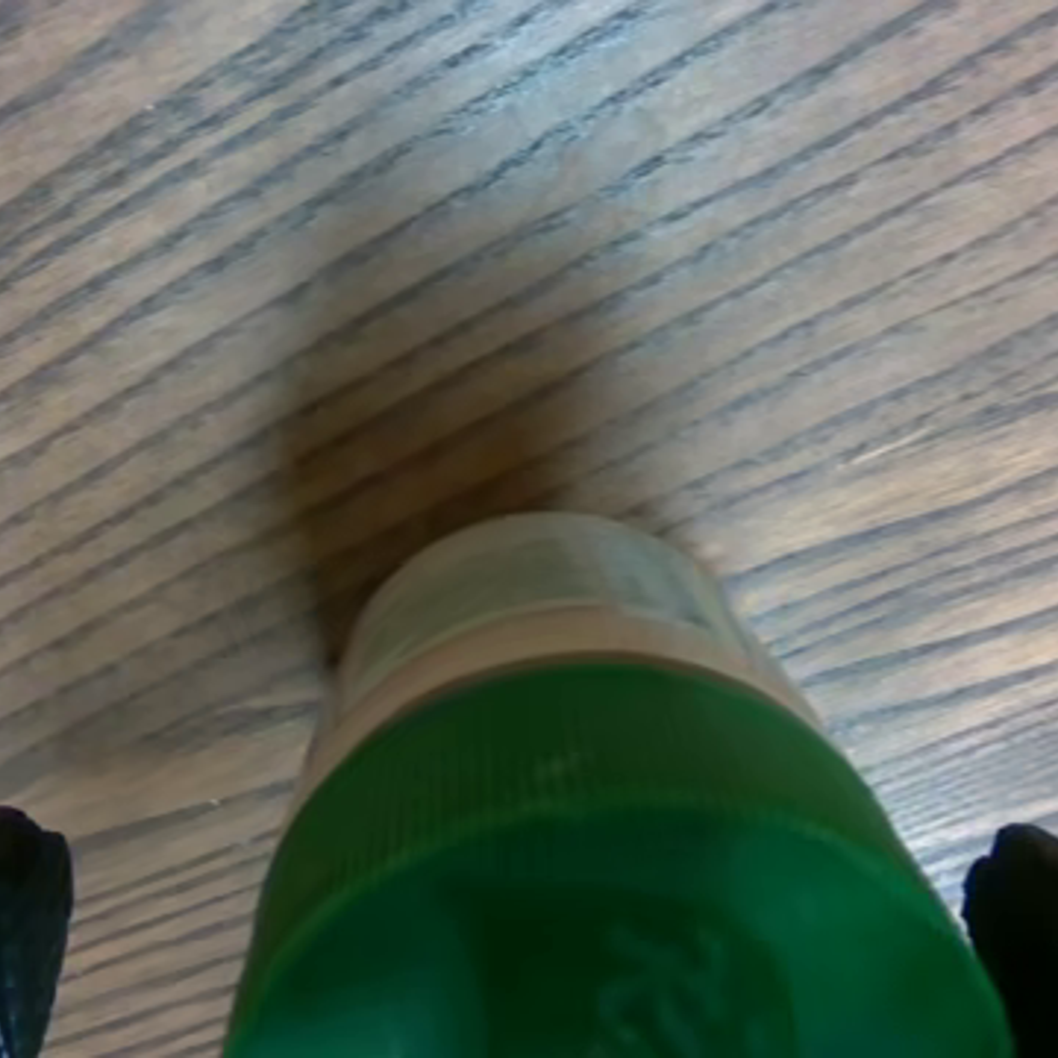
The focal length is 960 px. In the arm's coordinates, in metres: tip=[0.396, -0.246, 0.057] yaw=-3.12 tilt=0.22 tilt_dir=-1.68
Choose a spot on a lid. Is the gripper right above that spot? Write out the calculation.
Lid: at (595, 853)
Going straight down, the gripper lands at: (493, 651)
Gap right in the image: about 0.006 m
Gap up in the image: about 0.016 m (measured parallel to the ground, though from here the point appears below the landing spot)
Image right, in the arm's axes = (cos(yaw), sin(yaw)) = (cos(-3.12), sin(-3.12)) = (-1.000, -0.022)
Image up, in the arm's axes = (-sin(yaw), cos(yaw)) = (0.022, -1.000)
Move = gap right * image right + gap up * image up = 0.006 * (-1.000, -0.022) + 0.016 * (0.022, -1.000) = (-0.006, -0.016) m
Target = tip + move = (0.396, -0.246) + (-0.006, -0.016) = (0.390, -0.262) m
Length of the move = sqrt((-0.006)^2 + (-0.016)^2) = 0.017 m
Lined up (within 0.02 m)? 0.017 < 0.02, so yes
